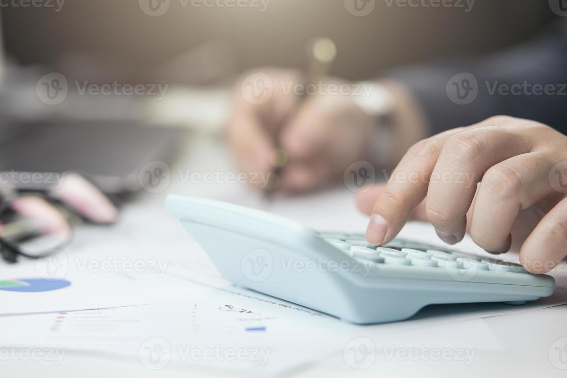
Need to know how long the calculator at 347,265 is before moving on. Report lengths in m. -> 0.144
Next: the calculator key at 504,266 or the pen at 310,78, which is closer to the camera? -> calculator key
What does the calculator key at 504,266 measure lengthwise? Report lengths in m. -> 0.019
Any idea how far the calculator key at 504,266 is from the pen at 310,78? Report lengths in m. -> 0.304
